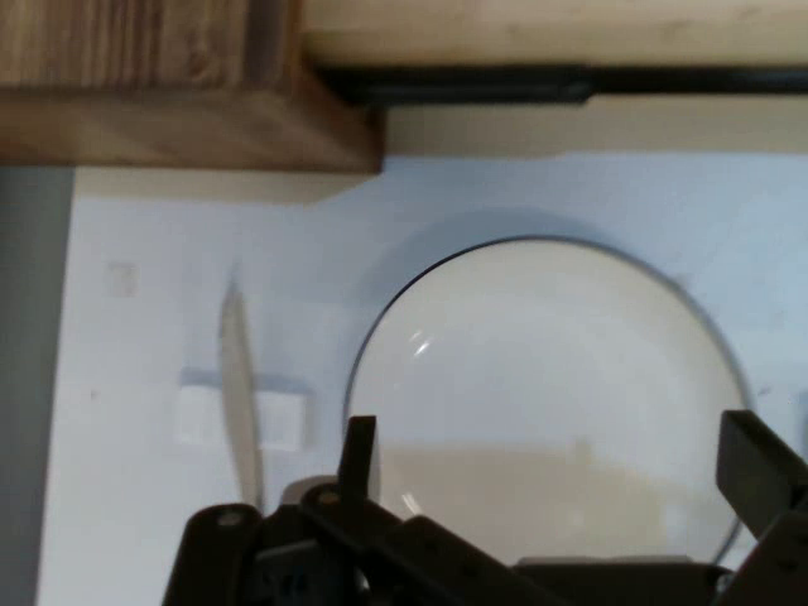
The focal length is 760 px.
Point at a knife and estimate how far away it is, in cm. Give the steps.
Pixel: (239, 385)
Opposite edges: (221, 394), (254, 390)
Span in pixels = √((254 - 221)² + (394 - 390)²) = 33 px
Actual span ≈ 1.9 cm
Depth = focal length × actual span / span in pixels = 760 × 1.9 / 33 = 43.8 cm
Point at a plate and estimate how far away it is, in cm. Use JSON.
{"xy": [543, 380], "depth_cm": 37.6}
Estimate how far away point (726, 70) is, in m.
0.299
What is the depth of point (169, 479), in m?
0.425
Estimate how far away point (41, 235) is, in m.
0.474
